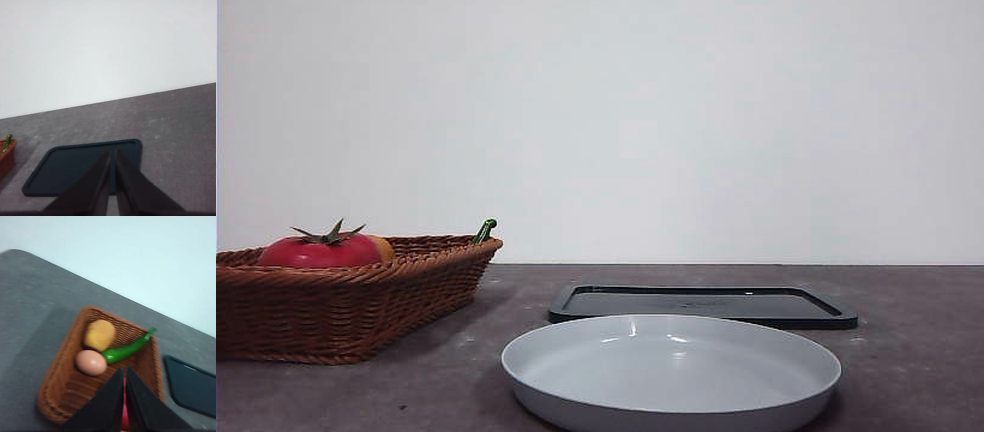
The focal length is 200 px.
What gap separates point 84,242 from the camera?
2.267 feet

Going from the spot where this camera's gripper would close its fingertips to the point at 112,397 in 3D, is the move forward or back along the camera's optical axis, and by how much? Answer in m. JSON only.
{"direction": "back", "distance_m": 0.035}

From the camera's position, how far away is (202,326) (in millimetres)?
842

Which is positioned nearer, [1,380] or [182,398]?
[1,380]

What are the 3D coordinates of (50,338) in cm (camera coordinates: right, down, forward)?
(-12.1, 3.0, 44.3)

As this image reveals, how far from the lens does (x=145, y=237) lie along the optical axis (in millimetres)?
669

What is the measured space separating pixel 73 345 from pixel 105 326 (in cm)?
8.9

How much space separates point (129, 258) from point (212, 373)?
465 mm

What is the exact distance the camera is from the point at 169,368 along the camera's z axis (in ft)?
1.743

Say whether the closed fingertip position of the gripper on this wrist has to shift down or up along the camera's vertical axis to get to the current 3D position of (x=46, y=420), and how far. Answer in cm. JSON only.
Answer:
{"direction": "down", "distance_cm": 11.0}

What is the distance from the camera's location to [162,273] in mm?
729

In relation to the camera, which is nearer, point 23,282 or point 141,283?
point 23,282

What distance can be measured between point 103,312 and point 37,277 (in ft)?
0.851

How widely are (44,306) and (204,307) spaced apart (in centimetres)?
60.5

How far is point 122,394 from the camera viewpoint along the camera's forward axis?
10.0 centimetres

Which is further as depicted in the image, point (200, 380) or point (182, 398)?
point (200, 380)

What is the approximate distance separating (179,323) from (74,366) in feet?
1.856

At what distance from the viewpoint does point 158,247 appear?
0.682 metres

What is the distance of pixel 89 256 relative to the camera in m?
0.714

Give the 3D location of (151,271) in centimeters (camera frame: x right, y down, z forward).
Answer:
(15.8, -19.1, 72.7)

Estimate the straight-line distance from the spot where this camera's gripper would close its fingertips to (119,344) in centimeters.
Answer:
38.7

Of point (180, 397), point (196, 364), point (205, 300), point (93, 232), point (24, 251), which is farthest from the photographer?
point (205, 300)

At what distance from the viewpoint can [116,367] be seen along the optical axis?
43.7cm

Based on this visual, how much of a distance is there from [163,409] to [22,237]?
758 millimetres

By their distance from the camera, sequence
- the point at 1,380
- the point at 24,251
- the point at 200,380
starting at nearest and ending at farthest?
the point at 1,380 < the point at 200,380 < the point at 24,251

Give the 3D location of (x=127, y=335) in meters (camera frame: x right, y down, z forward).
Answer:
(0.049, 0.027, 0.505)

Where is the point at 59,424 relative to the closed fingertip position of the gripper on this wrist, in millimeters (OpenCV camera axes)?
(-69, 91, 130)
